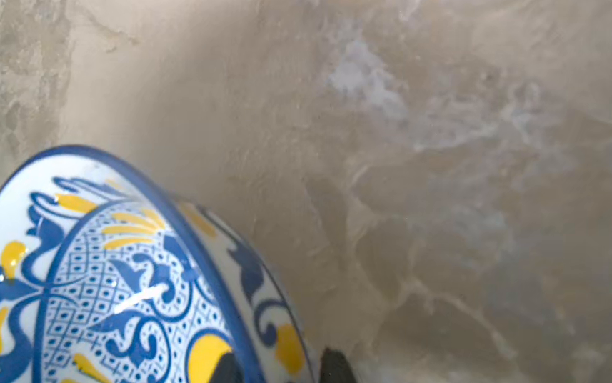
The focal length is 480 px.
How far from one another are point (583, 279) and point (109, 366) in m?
0.139

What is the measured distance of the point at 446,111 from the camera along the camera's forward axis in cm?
11.7

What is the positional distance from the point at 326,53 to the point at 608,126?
6.9 cm

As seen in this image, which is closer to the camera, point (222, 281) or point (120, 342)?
point (222, 281)

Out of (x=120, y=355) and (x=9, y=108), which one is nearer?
(x=120, y=355)

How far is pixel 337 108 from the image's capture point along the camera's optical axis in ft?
0.439

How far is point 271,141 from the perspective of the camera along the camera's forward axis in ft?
0.482

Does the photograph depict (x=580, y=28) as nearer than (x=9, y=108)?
Yes

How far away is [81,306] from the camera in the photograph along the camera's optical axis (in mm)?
160

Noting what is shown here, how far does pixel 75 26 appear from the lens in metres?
0.200

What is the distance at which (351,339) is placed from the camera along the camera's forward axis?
137 mm

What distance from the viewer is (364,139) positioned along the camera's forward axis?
0.130 meters

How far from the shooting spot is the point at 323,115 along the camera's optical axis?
0.136 m

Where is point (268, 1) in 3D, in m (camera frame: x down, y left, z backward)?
(-0.056, 0.012, -0.143)

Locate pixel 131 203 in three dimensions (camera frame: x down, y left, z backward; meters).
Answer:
(0.003, 0.053, -0.145)

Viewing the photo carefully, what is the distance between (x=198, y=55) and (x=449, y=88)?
0.286 feet

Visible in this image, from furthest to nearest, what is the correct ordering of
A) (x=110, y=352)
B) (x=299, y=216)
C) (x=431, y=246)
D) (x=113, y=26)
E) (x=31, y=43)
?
(x=31, y=43) > (x=113, y=26) > (x=110, y=352) > (x=299, y=216) > (x=431, y=246)

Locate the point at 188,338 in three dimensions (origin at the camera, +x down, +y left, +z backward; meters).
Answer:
(0.042, 0.038, -0.160)

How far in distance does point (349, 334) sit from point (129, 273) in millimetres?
73

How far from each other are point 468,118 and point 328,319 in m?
0.063

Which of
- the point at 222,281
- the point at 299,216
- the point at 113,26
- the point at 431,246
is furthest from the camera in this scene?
the point at 113,26

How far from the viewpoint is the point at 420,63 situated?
120 millimetres
